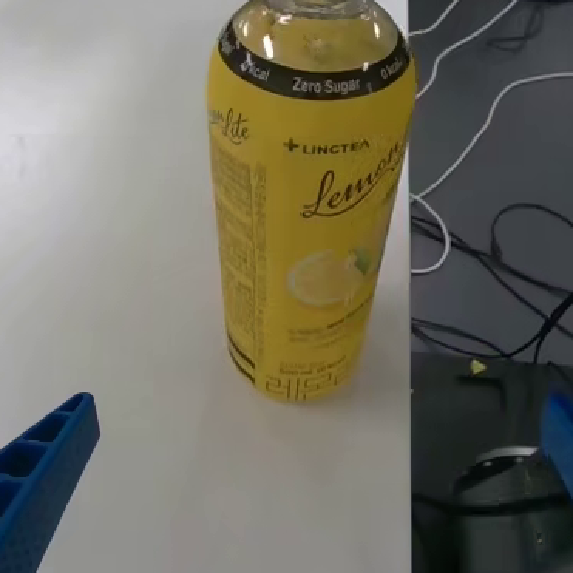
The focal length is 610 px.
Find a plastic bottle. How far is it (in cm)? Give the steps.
Location: (311, 186)
Edge pixels: (209, 132), (408, 132)
Apparent span = 408 - 209 = 199 px
Actual span ≈ 5.9 cm
Depth = focal length · actual span / apparent span = 610 · 5.9 / 199 = 18.1 cm
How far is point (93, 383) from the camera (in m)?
0.273
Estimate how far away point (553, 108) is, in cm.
170.3
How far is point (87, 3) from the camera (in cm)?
50.3
